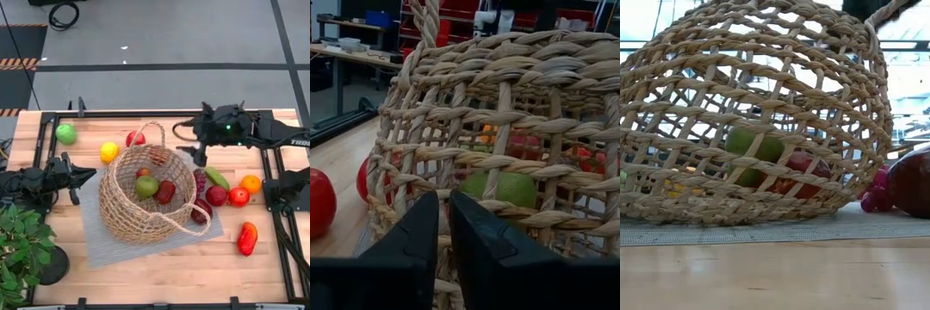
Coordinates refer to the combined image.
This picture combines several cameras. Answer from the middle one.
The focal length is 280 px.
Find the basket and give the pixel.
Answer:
(549, 112)

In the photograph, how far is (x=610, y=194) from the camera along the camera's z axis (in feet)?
0.397

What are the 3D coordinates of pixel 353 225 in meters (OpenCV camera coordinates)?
(-0.134, 0.086, 0.318)

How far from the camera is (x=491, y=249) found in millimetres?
66

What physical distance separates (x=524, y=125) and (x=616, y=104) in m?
0.041

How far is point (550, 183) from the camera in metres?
0.125

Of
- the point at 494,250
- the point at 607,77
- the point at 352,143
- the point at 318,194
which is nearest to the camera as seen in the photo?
the point at 494,250

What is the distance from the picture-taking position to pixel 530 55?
0.490 ft

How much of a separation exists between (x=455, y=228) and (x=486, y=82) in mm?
82

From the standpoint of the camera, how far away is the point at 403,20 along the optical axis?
13.177ft

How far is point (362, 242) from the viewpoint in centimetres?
29.7

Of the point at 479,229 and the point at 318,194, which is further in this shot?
the point at 318,194

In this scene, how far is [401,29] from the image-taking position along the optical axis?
13.057ft

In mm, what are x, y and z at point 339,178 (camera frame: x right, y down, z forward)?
(-191, 36, 402)

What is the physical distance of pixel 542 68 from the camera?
14.0 centimetres

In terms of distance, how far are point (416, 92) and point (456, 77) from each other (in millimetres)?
32

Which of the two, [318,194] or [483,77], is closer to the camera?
[483,77]

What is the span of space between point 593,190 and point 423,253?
86mm
